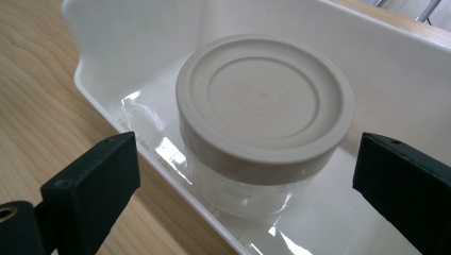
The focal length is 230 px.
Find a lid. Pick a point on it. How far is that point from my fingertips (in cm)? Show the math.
Where the fingertips would meet: pixel (243, 140), depth ≈ 11.2 cm
Lid: pixel (265, 101), depth ≈ 10.6 cm
Forward = object depth - fingertip depth = 10.6 - 11.2 = -0.6 cm
Right of the fingertips ≈ 1.0 cm
Down from the fingertips ≈ -1.8 cm
Distance = √(forward² + right² + down²) = √((-0.6)² + 1.0² + (-1.8)²) = 2.1 cm
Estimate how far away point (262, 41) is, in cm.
12.4
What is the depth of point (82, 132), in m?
0.195
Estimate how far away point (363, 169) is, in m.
0.087
